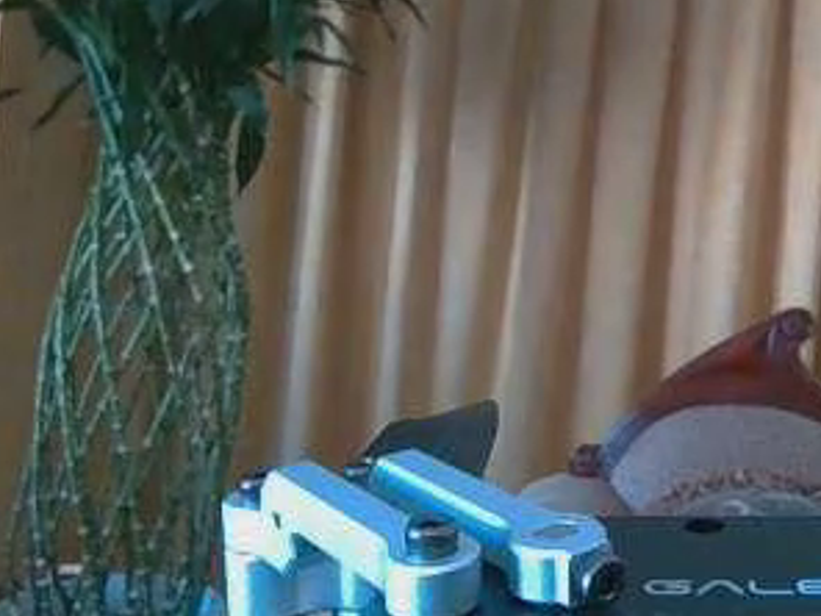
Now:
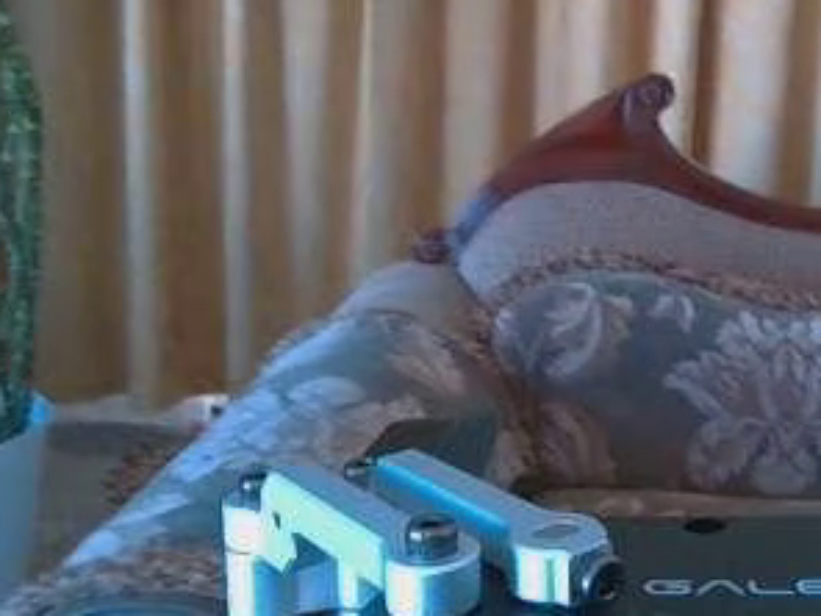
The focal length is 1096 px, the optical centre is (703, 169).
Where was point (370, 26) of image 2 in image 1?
[520, 252]
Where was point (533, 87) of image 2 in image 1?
[666, 313]
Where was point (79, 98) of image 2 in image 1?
[254, 308]
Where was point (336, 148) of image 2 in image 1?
[480, 364]
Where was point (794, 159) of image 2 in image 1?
out of view
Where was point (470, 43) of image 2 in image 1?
[610, 271]
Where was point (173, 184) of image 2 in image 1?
[329, 391]
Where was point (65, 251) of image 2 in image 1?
hidden
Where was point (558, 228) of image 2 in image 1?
[708, 449]
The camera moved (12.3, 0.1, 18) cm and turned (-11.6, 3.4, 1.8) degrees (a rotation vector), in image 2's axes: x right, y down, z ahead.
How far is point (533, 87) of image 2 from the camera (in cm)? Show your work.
In image 1: (666, 313)
Lens distortion: small
Corrected for the turn = (666, 313) rotated by (11.6, -3.4, -1.8) degrees = (602, 92)
Disparity in x = 602 − 533 = 69 px
Pixels from centre = 602 − 703 = -101 px
Depth = (focal length × move right − pixels from centre × move ahead) / disparity = (1096 × 12.3 − (-101) × 18) / 69 = (13480.8 − (-1818)) / 69 = 15298.8 / 69 = 221.7 cm
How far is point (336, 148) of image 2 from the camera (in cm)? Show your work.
In image 1: (480, 364)
Lens distortion: small
Corrected for the turn = (480, 364) rotated by (11.6, -3.4, -1.8) degrees = (418, 149)
Disparity in x = 418 − 336 = 82 px
Pixels from centre = 418 − 703 = -285 px
Depth = (focal length × move right − pixels from centre × move ahead) / disparity = (1096 × 12.3 − (-285) × 18) / 82 = (13480.8 − (-5130)) / 82 = 18610.8 / 82 = 227.0 cm
